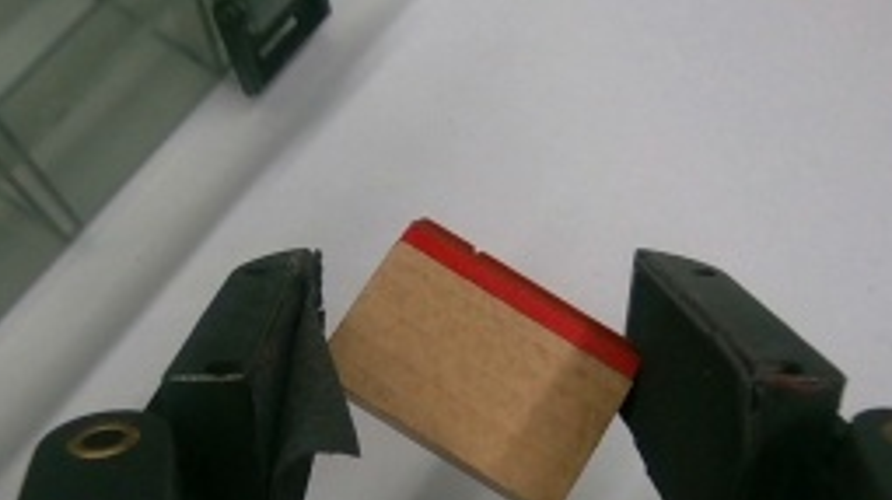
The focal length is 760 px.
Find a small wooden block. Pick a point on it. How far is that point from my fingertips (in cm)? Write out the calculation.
Where the fingertips would meet: at (468, 327), depth: about 10.8 cm
Small wooden block: at (477, 361), depth: about 8.7 cm
Ahead = object depth - fingertip depth = 8.7 - 10.8 = -2.1 cm
Right of the fingertips: about 0.0 cm
Down from the fingertips: about 0.5 cm
Straight-line distance = sqrt(ahead^2 + right^2 + down^2) = sqrt((-2.1)^2 + 0.0^2 + 0.5^2) = 2.2 cm
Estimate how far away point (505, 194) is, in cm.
16.3
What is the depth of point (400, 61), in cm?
17.0
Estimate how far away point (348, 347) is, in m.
0.087
